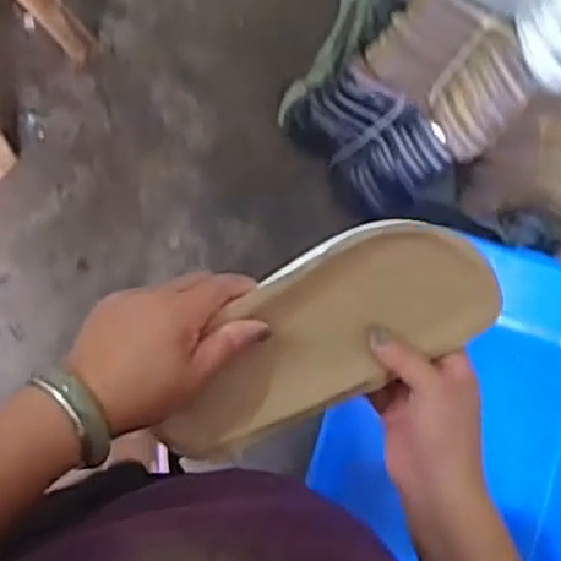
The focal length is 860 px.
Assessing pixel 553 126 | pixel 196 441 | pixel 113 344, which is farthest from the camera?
pixel 553 126

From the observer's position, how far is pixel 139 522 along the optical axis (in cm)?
32.9

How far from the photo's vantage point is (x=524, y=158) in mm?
1441

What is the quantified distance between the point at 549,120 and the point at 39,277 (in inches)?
34.94

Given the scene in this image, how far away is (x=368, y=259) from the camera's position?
1.878 ft

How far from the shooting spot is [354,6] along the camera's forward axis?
155.0 cm

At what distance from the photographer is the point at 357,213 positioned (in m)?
1.488

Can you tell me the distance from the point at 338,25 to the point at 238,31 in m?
0.186

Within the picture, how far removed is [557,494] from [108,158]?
966 millimetres

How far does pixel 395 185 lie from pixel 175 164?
14.89 inches

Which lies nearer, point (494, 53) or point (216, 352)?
point (216, 352)

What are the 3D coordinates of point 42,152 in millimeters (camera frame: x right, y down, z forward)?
(-406, -219, 1488)

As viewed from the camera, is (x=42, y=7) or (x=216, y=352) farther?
(x=42, y=7)

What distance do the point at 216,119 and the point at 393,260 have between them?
991 millimetres

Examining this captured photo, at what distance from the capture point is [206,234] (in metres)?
1.486

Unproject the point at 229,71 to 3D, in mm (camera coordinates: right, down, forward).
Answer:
(-88, -365, 1507)

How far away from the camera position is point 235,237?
1491mm

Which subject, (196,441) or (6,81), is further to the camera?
(6,81)

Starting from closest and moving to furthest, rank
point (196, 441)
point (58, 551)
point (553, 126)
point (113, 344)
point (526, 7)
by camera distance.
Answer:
point (58, 551) < point (113, 344) < point (196, 441) < point (526, 7) < point (553, 126)

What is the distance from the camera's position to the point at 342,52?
1.548m

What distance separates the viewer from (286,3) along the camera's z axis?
1614 mm

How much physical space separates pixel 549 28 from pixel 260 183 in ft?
1.787

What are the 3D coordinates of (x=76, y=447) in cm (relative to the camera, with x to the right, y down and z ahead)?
(-11.7, 9.6, 49.8)
